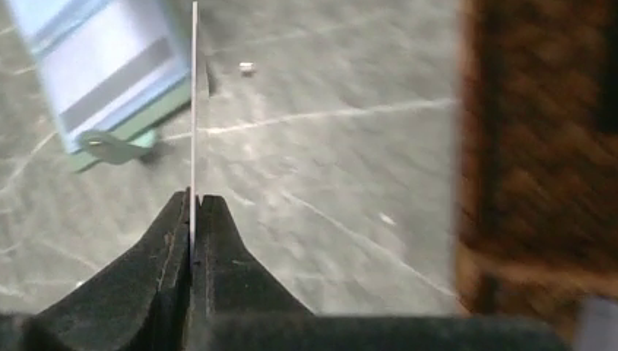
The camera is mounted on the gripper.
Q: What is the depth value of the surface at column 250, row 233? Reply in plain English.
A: From the lens, the surface at column 250, row 233 is about 12.4 inches away.
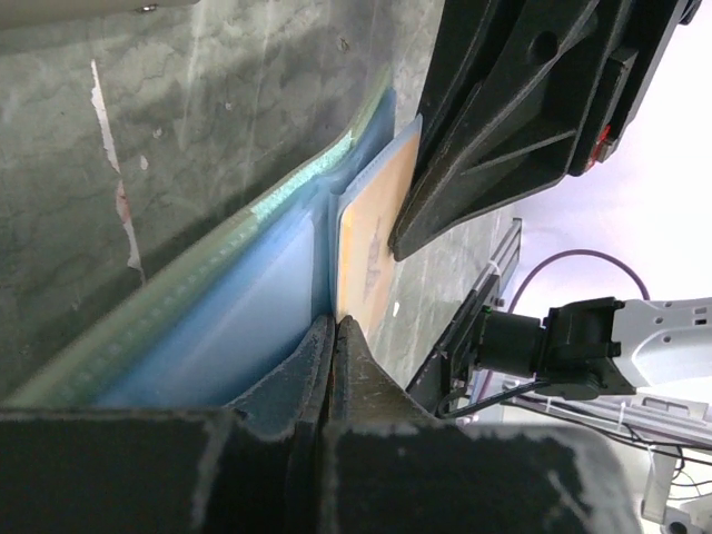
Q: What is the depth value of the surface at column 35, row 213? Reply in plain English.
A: From the lens, the surface at column 35, row 213 is about 4.0 inches away.
